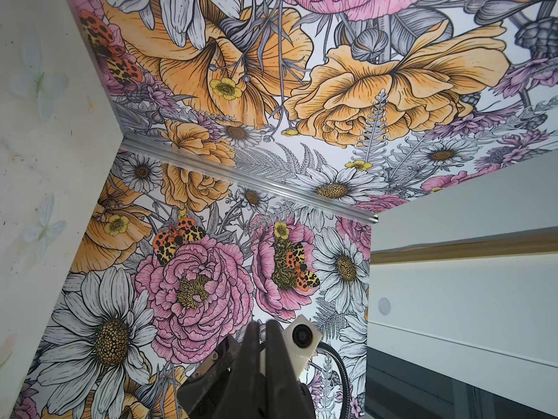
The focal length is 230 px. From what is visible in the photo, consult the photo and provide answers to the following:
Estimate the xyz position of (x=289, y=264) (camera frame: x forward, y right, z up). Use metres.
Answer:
(0.831, 0.032, -0.177)

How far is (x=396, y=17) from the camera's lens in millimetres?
322

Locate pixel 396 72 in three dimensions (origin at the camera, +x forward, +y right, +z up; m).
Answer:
(0.400, 0.195, 0.214)

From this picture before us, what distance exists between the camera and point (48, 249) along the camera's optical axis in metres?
0.423

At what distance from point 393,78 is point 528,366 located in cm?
170.1

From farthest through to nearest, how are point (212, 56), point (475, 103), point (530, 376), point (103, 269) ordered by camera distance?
1. point (530, 376)
2. point (103, 269)
3. point (475, 103)
4. point (212, 56)

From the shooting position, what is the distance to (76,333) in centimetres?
57.2

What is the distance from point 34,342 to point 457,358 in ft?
6.842

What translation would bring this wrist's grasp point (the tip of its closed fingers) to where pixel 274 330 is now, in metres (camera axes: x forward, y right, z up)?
(-0.006, 0.005, 0.006)

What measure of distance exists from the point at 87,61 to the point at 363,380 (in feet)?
3.651

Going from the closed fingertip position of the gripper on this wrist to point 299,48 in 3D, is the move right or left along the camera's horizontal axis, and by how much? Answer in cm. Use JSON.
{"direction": "right", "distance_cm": 4.0}

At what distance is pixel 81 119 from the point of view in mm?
418

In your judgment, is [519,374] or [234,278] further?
[519,374]

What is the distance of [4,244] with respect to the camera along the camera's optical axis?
31.4 cm

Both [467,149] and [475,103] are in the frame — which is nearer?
[475,103]

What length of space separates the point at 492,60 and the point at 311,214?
0.620 m

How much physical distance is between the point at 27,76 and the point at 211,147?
0.436m

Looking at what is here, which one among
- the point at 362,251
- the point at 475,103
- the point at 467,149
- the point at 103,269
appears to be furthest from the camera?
the point at 362,251

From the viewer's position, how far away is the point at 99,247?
0.627 meters

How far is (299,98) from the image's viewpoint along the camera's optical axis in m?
0.475

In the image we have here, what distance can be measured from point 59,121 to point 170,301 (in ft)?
1.624

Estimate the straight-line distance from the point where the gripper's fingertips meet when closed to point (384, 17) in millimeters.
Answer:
402

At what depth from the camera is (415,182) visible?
723 mm

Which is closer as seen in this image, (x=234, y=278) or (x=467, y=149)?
(x=467, y=149)

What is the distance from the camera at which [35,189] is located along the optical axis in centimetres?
34.5

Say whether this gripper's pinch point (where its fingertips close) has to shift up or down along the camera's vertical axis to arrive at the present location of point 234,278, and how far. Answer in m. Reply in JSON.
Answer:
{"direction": "down", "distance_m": 0.157}

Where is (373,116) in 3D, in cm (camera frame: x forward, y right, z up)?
(49.8, 19.5, 18.2)
